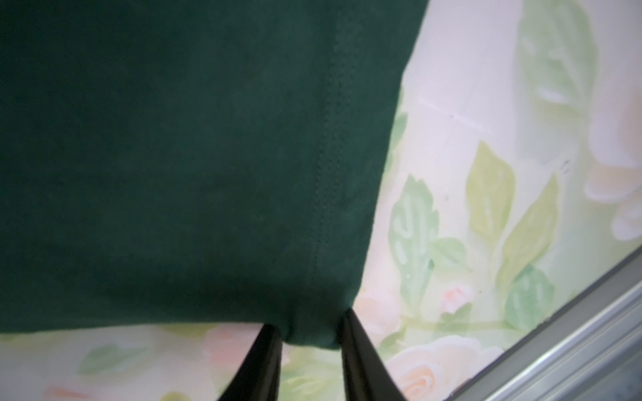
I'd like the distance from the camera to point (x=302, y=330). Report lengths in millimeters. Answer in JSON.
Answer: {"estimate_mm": 94}
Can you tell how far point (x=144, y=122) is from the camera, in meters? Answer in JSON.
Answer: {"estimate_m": 0.064}
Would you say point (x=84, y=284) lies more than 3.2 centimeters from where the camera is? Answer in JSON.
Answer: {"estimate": true}
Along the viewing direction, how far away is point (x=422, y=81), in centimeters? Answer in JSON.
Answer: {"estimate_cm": 7.3}
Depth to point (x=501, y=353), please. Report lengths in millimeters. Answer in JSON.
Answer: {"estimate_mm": 134}
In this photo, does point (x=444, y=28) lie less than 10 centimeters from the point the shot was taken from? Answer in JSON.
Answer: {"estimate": true}
